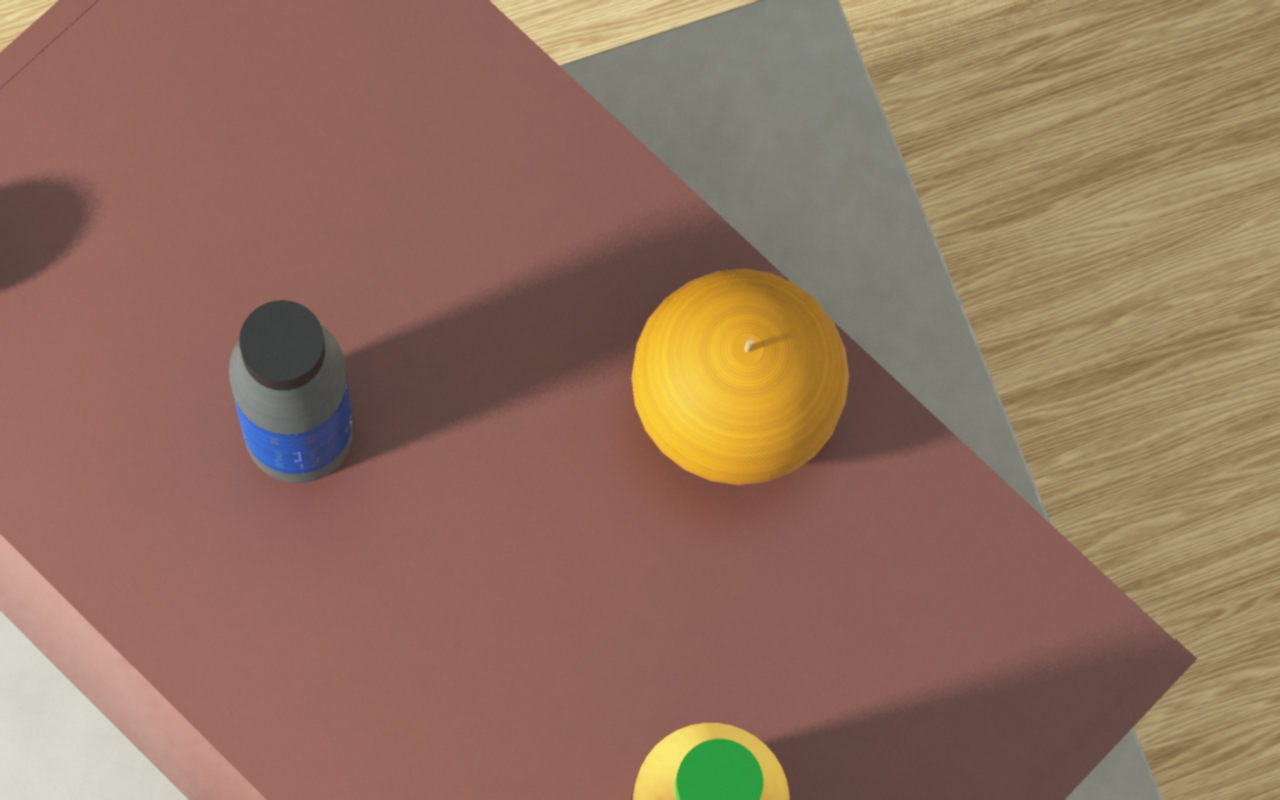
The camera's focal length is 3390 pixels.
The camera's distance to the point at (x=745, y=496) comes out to 1.33 m.
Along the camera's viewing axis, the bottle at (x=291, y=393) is 1.22 m out.
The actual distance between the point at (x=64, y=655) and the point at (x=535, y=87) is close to 0.40 m.
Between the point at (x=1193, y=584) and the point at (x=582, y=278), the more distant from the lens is the point at (x=1193, y=584).
